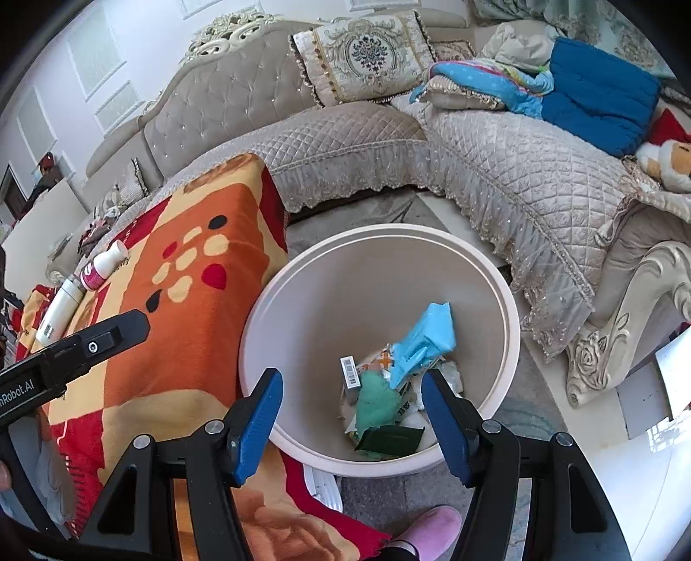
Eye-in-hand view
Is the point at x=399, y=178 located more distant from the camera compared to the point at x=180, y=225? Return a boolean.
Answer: True
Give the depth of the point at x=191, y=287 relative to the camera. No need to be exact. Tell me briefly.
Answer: 216 mm or so.
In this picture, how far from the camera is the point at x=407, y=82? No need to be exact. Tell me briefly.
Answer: The camera is 964 mm from the point at x=407, y=82.
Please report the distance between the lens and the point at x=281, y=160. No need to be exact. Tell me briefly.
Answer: It's 882 mm away.
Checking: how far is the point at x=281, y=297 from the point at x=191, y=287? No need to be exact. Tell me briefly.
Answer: ~111 mm
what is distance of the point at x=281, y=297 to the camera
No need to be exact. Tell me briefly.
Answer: 304 mm or so.
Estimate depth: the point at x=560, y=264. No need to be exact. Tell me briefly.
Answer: 373 mm from the camera.
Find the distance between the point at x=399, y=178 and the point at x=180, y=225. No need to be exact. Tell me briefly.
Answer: Just about 915 mm.
